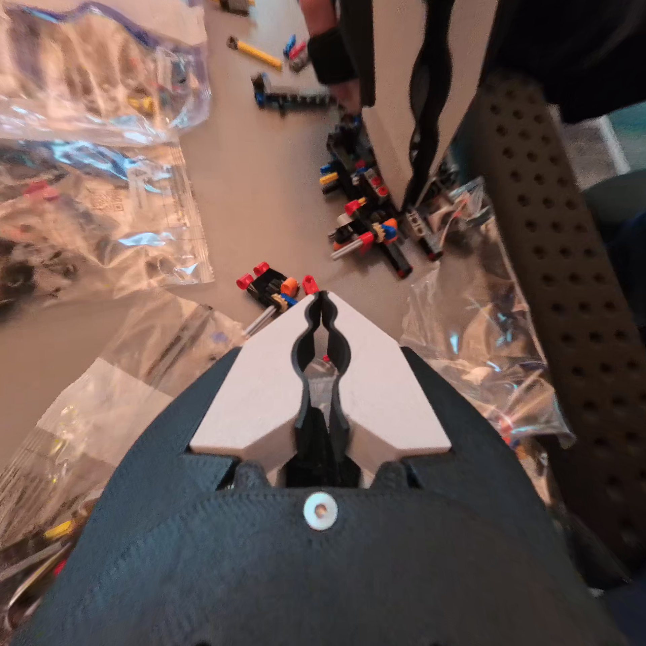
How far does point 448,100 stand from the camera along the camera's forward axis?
0.468ft

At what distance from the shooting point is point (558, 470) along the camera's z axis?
0.164 metres

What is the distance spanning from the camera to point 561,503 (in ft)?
0.522

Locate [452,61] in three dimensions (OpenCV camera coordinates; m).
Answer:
(0.064, -0.129, 0.133)

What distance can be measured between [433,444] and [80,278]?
201 millimetres

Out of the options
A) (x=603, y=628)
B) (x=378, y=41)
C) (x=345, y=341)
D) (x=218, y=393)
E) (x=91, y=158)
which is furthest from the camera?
(x=91, y=158)

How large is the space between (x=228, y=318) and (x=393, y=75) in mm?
153

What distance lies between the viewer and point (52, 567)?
0.119 m

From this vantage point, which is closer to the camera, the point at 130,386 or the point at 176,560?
the point at 176,560

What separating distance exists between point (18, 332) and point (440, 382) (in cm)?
21.6

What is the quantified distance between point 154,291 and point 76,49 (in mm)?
176

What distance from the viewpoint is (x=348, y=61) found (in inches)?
5.45

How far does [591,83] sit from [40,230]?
1.546ft

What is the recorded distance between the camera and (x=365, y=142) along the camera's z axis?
0.680 feet

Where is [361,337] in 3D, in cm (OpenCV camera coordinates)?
(1.4, 0.5, 10.0)

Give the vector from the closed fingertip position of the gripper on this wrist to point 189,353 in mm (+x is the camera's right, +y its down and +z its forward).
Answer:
(-78, 34, 7)

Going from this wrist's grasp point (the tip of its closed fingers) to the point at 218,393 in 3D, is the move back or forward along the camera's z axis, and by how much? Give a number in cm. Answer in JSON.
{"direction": "back", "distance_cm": 7.5}

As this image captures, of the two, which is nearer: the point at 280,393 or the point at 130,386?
the point at 280,393

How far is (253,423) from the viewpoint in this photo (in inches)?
2.71

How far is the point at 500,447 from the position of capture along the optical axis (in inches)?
2.50

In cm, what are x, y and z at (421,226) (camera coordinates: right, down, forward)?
(6.8, -6.6, 18.6)

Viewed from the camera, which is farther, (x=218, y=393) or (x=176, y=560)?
(x=218, y=393)

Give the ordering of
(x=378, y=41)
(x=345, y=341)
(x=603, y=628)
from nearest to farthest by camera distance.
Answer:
(x=603, y=628), (x=345, y=341), (x=378, y=41)

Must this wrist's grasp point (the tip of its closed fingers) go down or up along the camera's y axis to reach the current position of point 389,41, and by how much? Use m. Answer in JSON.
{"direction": "up", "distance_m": 0.111}

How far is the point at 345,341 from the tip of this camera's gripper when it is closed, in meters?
0.059

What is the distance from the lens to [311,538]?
46 mm

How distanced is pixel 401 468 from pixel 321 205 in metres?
0.188
